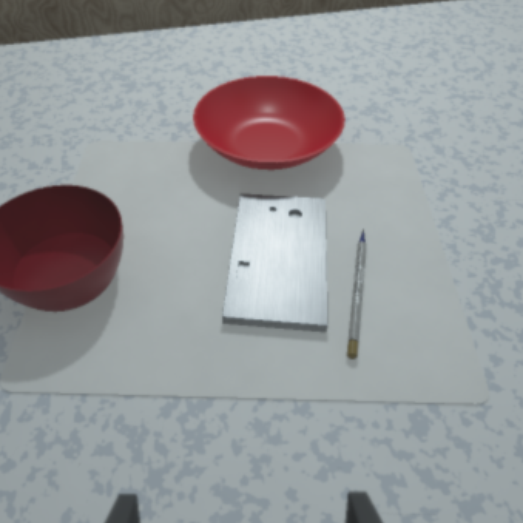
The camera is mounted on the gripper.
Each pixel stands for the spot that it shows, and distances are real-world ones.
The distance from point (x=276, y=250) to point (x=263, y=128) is 16 centimetres.
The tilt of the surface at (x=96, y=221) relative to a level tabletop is 68 deg.
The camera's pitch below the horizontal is 50 deg.
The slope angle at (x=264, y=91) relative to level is 52 deg.
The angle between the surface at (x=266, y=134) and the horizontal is 0 deg.
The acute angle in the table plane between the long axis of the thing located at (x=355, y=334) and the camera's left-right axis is 79 deg.
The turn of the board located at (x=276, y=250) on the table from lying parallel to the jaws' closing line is 84 deg.
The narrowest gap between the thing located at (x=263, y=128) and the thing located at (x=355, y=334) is 7 centimetres.
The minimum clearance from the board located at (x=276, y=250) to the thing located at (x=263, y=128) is 2 centimetres.
